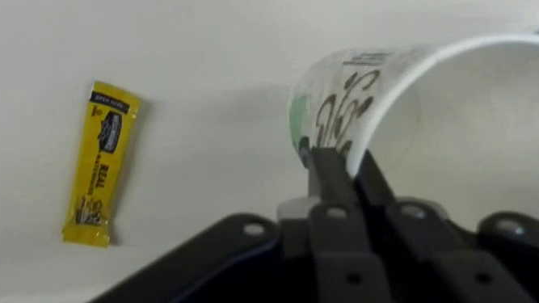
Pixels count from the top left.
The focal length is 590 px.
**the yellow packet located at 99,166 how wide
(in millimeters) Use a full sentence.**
A gripper closing on the yellow packet located at 99,166 needs an opening of about 27 mm.

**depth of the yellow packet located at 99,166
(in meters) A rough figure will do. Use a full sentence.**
From the lens, the yellow packet located at 99,166 is about 0.34 m away.

